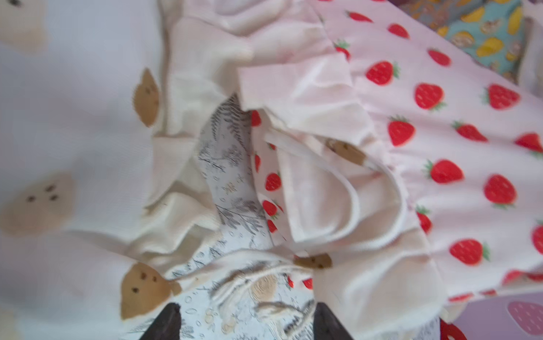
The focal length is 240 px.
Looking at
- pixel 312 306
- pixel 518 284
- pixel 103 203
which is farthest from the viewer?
pixel 312 306

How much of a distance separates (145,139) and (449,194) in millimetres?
201

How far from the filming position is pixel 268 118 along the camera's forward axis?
0.191m

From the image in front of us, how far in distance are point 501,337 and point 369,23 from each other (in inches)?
30.12

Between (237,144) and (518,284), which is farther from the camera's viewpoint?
(237,144)

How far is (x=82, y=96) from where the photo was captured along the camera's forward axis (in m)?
0.111

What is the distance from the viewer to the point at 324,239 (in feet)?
0.603

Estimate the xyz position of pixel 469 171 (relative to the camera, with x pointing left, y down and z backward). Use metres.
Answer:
(-0.130, 0.001, -0.173)

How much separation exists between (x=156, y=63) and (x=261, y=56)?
7.5 cm

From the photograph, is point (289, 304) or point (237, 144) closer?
point (237, 144)

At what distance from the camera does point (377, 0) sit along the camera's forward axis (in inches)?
8.07

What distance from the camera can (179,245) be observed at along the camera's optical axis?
204 millimetres

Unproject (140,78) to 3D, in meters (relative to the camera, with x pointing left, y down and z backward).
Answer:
(0.081, -0.052, -0.142)

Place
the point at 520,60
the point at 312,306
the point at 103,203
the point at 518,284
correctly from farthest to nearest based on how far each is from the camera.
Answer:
the point at 312,306
the point at 520,60
the point at 518,284
the point at 103,203

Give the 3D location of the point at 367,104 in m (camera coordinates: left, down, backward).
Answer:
(-0.067, -0.043, -0.178)

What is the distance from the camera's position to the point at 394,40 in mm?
188

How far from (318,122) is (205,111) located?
0.296 ft

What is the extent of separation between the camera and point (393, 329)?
170 millimetres

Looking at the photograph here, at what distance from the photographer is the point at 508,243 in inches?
6.50

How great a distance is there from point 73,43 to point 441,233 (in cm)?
23.3

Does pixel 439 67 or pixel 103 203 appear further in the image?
pixel 439 67

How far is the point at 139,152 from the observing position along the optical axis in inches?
5.67

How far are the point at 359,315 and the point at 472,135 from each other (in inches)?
5.47
